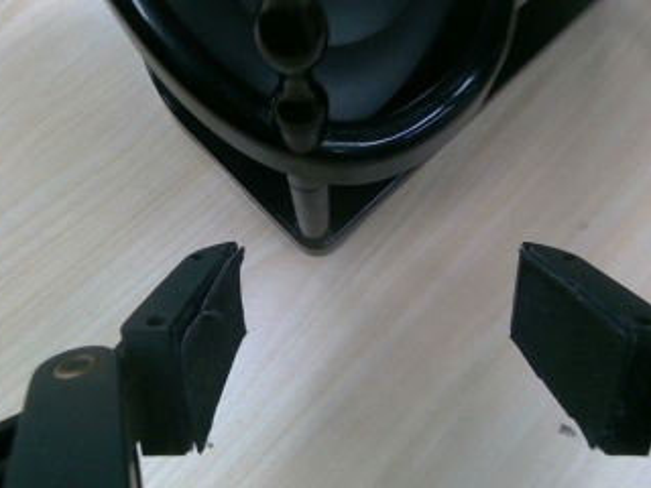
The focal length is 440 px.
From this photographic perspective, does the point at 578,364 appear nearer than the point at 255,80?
Yes

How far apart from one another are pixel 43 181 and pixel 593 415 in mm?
269

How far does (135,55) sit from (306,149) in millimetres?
191

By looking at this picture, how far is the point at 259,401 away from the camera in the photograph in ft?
0.70

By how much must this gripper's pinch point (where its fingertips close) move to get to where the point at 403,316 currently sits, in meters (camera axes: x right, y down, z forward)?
(0.028, 0.029, 0.112)

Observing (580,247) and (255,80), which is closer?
(255,80)

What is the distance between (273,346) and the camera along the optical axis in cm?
22.1

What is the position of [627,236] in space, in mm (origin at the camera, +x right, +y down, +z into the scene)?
(165, -4, 235)

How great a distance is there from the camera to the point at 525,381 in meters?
0.22

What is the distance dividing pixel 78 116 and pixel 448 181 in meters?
0.21

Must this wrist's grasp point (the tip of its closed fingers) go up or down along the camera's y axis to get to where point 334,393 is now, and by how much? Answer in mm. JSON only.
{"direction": "down", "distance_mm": 66}

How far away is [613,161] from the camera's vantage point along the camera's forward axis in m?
0.25

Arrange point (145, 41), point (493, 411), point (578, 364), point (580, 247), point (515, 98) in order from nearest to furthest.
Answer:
1. point (578, 364)
2. point (145, 41)
3. point (493, 411)
4. point (580, 247)
5. point (515, 98)

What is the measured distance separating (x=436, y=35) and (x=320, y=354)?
0.493 feet

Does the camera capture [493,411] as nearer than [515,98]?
Yes

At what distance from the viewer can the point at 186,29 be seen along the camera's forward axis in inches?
4.83

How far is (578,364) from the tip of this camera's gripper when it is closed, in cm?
5.1

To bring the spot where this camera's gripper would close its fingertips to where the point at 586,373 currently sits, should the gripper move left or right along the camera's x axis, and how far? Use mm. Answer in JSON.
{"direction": "right", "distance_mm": 33}

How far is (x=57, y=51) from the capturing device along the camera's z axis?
26.4cm

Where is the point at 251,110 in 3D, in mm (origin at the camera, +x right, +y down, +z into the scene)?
(-21, -38, 126)

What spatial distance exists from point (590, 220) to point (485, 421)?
12.4 cm

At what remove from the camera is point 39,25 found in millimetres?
269

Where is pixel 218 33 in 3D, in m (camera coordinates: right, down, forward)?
(-0.031, -0.061, 0.129)

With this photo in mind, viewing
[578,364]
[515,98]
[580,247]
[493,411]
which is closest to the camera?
[578,364]

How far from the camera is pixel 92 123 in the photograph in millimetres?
252

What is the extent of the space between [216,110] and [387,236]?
131mm

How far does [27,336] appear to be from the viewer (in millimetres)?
222
